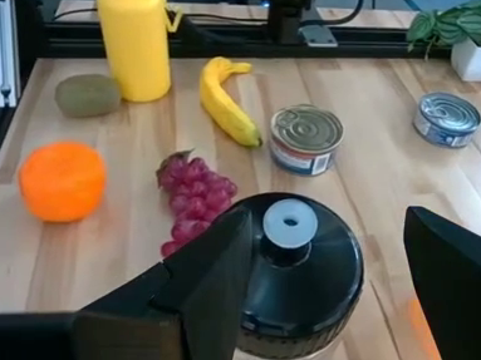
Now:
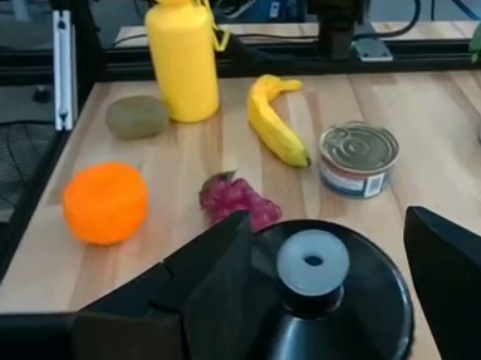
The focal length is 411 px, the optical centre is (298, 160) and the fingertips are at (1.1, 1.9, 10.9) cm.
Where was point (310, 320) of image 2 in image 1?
[283, 268]
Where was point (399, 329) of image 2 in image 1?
[352, 279]
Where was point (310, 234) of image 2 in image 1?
[287, 202]
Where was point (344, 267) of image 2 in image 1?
[314, 228]
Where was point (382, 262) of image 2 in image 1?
[340, 226]
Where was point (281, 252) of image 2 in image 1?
[266, 216]
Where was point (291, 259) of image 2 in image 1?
[274, 220]
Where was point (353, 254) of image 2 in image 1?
[320, 218]
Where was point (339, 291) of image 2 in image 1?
[308, 246]
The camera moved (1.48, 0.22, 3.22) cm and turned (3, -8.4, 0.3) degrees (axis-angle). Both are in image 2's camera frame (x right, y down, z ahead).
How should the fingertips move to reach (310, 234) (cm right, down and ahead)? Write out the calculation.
Match in image 1: (287, 202)
Lens distortion: small
With the camera's turn undone = (287, 202) rotated by (-3, 8.4, -0.3) degrees = (348, 224)
Disparity in x = 348 - 310 = 38 px
Pixels from centre = 348 - 298 = 50 px
Depth = (focal length × move right - pixels from centre × move ahead) / disparity = (411 × 1.48 - 50 × 3.22) / 38 = (608.28 - 161) / 38 = 447.28 / 38 = 11.8 cm
Right of the camera = (x - centre x) × depth / focal length = (310 - 298) × 11.8 / 411 = 0.3 cm
Down from the camera = (y - centre y) × depth / focal length = (234 - 160) × 11.8 / 411 = 2.1 cm
Offset = (right, down, depth) - fingertips = (0.3, 2.1, 11.8) - (1.1, 1.9, 10.9) = (-0.8, 0.2, 0.9) cm
Between the fingers? maybe
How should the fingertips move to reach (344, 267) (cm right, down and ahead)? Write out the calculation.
Match in image 1: (314, 228)
Lens distortion: small
With the camera's turn undone = (314, 228) rotated by (-3, 8.4, -0.3) degrees = (376, 251)
Disparity in x = 376 - 344 = 32 px
Pixels from centre = 376 - 298 = 78 px
Depth = (focal length × move right - pixels from centre × move ahead) / disparity = (411 × 1.48 - 78 × 3.22) / 32 = (608.28 - 251.16) / 32 = 357.12 / 32 = 11.2 cm
Right of the camera = (x - centre x) × depth / focal length = (344 - 298) × 11.2 / 411 = 1.3 cm
Down from the camera = (y - centre y) × depth / focal length = (267 - 160) × 11.2 / 411 = 2.9 cm
Offset = (right, down, depth) - fingertips = (1.3, 2.9, 11.2) - (1.1, 1.9, 10.9) = (0.2, 1.0, 0.3) cm
Between the fingers? maybe
